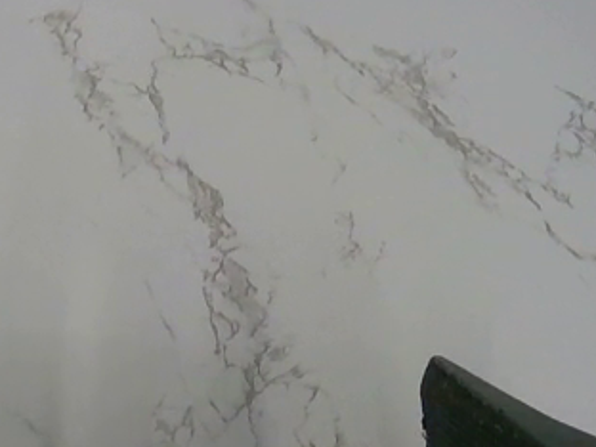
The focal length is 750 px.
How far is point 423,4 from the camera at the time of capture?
0.32 meters

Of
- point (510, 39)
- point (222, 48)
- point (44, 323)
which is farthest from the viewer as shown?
point (510, 39)

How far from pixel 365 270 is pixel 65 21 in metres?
0.15

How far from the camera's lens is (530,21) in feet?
1.07

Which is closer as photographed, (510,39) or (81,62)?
(81,62)

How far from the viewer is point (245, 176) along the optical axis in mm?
260

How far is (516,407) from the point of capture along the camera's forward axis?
0.12m

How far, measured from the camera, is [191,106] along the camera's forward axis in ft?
0.90

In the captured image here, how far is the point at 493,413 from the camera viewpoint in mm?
120

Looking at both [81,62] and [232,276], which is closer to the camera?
[232,276]

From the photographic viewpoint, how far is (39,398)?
20.5 cm

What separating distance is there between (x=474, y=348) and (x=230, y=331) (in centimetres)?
7.7

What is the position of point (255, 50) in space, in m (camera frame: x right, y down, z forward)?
(-0.017, -0.066, 0.293)

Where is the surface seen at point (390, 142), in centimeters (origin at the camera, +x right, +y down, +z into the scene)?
(3.2, -2.9, 27.9)

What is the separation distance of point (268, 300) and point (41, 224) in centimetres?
7.8

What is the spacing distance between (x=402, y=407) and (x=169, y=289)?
0.261 feet

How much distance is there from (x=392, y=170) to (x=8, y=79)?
142mm

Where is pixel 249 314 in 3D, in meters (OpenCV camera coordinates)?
(-0.015, 0.028, 0.232)

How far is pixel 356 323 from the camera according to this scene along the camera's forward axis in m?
0.24

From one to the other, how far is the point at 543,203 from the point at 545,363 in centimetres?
6.2

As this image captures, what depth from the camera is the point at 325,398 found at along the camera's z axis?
22.2cm

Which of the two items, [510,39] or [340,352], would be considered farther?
[510,39]

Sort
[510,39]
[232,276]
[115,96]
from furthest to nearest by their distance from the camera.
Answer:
[510,39], [115,96], [232,276]
